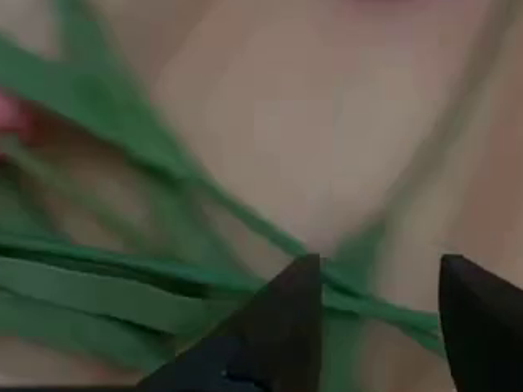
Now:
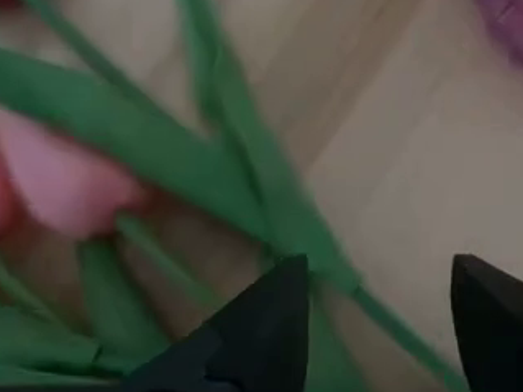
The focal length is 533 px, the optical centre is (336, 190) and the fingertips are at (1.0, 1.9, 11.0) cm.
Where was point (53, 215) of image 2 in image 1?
out of view
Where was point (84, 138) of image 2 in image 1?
out of view
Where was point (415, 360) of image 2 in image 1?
[266, 239]
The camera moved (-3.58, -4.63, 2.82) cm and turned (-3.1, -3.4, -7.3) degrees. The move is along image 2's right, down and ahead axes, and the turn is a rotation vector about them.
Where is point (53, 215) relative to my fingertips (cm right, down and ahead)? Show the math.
Match in image 1: out of view, so can't triangulate
Estimated depth ≈ 12.2 cm
Right of the camera = (x − centre x) × depth ÷ focal length = (53 − 336) × 12.2 ÷ 533 = -6.5 cm
Down from the camera = (y − centre y) × depth ÷ focal length = (215 − 190) × 12.2 ÷ 533 = 0.6 cm
From the fingertips = (right, down, depth) − fingertips = (-6.5, 0.6, 12.2) − (1.0, 1.9, 11.0) = (-7.5, -1.3, 1.2) cm
If I closed now, would that point be between the fingertips? no
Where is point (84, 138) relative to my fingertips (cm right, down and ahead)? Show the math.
Match in image 1: out of view, so can't triangulate
Estimated depth ≈ 12.4 cm
Right of the camera = (x − centre x) × depth ÷ focal length = (84 − 336) × 12.4 ÷ 533 = -5.9 cm
Down from the camera = (y − centre y) × depth ÷ focal length = (138 − 190) × 12.4 ÷ 533 = -1.2 cm
From the fingertips = (right, down, depth) − fingertips = (-5.9, -1.2, 12.4) − (1.0, 1.9, 11.0) = (-6.9, -3.1, 1.4) cm
If I closed now, would that point be between the fingertips? no
